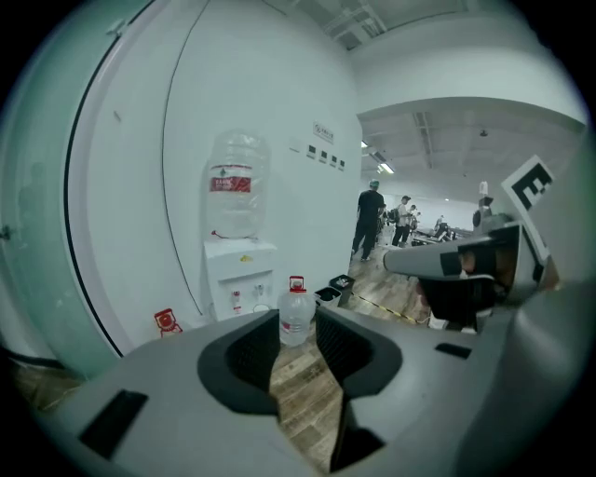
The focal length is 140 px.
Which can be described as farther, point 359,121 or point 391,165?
point 391,165

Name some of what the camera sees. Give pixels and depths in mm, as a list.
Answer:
- dispenser (239, 275): 520 mm

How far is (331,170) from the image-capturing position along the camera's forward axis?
1.11m

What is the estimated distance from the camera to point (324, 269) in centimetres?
134.8

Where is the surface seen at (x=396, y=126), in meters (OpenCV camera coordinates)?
(2.471, -2.844, 2.545)

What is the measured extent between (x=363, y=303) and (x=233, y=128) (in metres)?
1.98

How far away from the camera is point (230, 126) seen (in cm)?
56.0

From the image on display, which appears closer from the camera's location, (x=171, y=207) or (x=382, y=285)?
(x=171, y=207)

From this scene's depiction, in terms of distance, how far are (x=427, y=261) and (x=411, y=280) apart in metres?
2.77

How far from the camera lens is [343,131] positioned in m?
1.10

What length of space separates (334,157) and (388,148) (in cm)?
463.2

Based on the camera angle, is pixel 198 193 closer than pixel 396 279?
Yes

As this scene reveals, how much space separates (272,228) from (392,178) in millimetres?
6211

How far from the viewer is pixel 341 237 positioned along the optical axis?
141.5 centimetres

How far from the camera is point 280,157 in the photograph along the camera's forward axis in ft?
2.63

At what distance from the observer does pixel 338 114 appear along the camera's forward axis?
101.7 cm

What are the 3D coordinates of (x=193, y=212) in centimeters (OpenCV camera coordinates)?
(-49.0, -12.0, 56.1)

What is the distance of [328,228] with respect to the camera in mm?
1245
